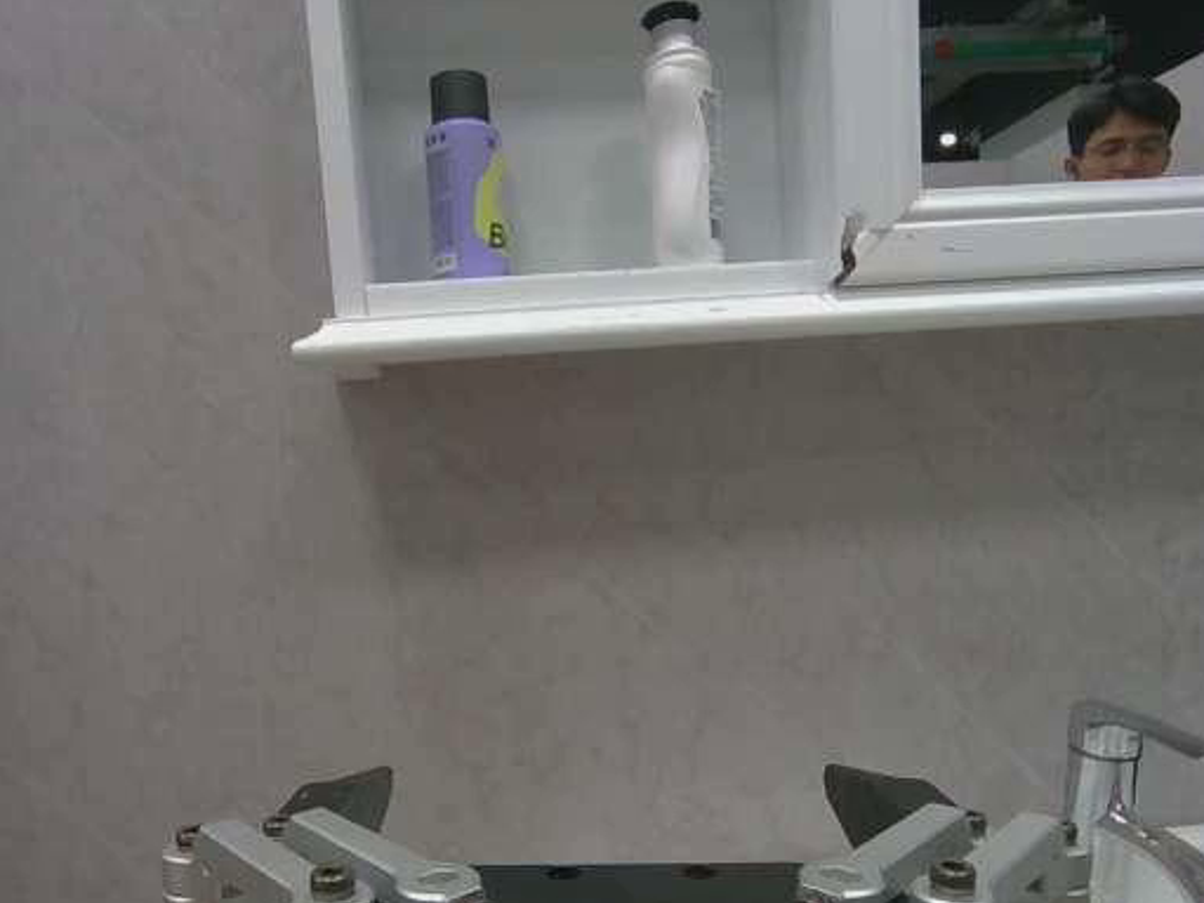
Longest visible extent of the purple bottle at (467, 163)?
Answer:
11.6 cm
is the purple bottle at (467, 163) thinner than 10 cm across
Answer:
yes
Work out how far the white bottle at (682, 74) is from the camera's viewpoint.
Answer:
50.3 cm
